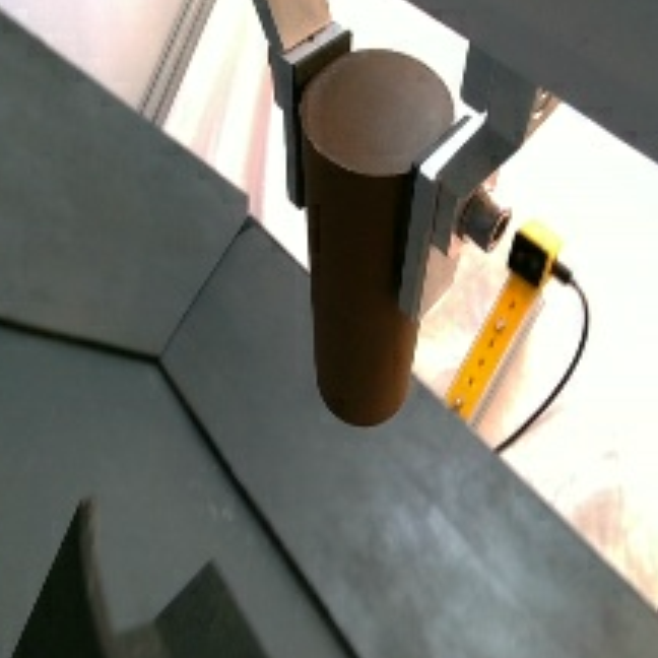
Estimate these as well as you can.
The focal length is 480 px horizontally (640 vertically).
Operator: Report the depth value at point 391,498.
Robot: 430 millimeters
Operator: What's the z-distance of point 47,19 from the camera?
Robot: 807 millimeters
Operator: Find the depth of point 549,269.
Robot: 501 millimeters
Operator: In three-dimensional space, how far apart are point 47,19 and point 549,269?
Robot: 849 millimeters
Operator: depth check: point 233,440 beyond point 211,196? Yes or no?
Robot: no
Operator: Farther one, point 479,622 or point 354,394?
Robot: point 479,622
